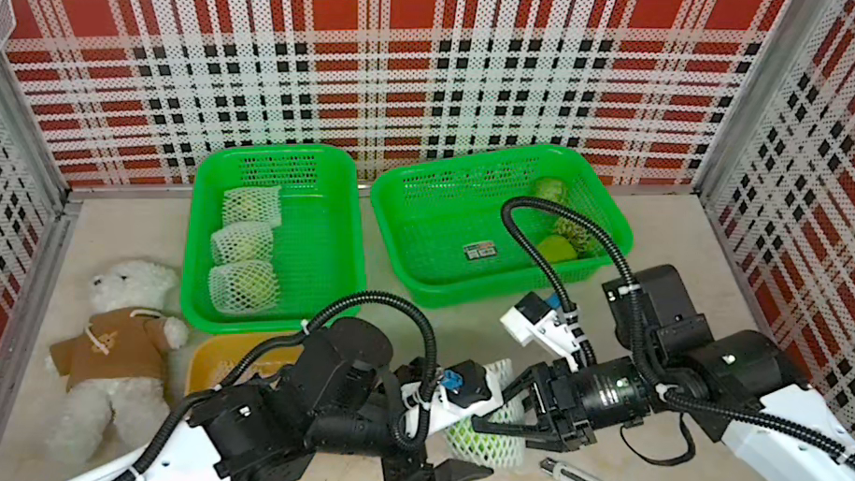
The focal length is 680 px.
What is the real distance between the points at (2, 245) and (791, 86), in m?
1.260
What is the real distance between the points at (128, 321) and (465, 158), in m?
0.662
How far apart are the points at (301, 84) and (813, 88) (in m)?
0.766
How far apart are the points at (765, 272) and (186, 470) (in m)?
1.011
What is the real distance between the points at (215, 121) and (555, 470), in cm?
77.3
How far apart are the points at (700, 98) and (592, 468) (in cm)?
64.2
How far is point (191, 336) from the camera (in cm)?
94.9
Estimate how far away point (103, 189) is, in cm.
126.9
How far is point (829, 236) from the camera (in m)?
0.959
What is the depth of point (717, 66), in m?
1.089
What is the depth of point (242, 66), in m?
1.090
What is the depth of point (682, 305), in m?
0.592
